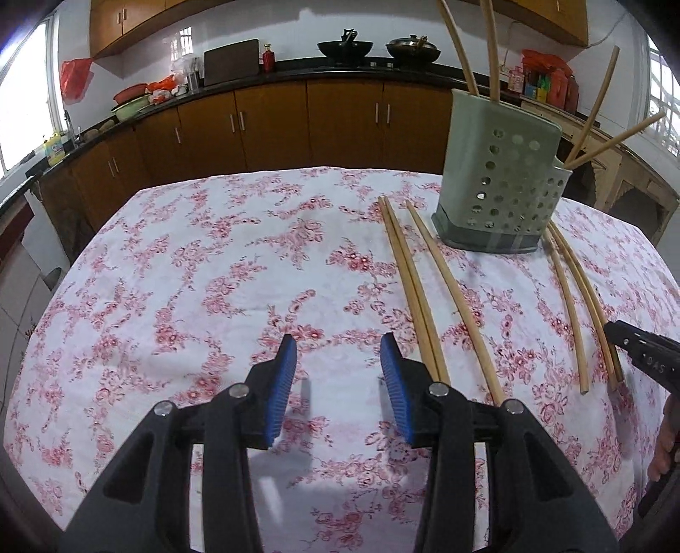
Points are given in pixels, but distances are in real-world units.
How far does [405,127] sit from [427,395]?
1423 millimetres

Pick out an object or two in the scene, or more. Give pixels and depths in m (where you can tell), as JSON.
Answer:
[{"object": "red bottle", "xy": [267, 64], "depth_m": 1.270}, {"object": "red plastic bag", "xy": [75, 78]}, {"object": "dark countertop", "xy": [297, 72], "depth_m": 1.081}, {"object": "white tablecloth", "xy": [212, 264], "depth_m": 0.226}]

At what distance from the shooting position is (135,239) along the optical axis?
26.3cm

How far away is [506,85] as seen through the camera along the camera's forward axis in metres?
1.25

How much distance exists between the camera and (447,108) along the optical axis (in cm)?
107.9

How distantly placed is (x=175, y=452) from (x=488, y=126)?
10.02 inches

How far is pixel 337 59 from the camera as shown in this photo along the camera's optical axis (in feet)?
3.59

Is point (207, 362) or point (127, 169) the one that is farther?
point (127, 169)

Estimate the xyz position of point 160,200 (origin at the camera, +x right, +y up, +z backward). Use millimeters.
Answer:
(-286, 123, -332)

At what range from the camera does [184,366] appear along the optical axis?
0.506ft

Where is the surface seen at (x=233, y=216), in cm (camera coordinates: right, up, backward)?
(-12.4, 7.2, -28.3)

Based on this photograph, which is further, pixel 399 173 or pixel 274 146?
pixel 274 146

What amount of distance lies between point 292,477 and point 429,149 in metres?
1.51

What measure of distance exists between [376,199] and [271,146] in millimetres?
1238

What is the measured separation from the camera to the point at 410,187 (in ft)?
1.06

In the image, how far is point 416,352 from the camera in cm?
16.6

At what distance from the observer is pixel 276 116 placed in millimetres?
1155

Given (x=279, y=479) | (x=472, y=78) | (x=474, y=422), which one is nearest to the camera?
(x=474, y=422)
